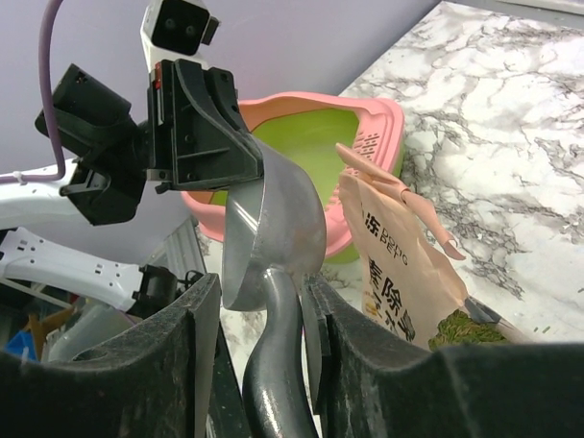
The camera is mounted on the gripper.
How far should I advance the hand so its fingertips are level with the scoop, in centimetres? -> 7.2
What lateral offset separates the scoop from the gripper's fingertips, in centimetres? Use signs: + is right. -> +0.6
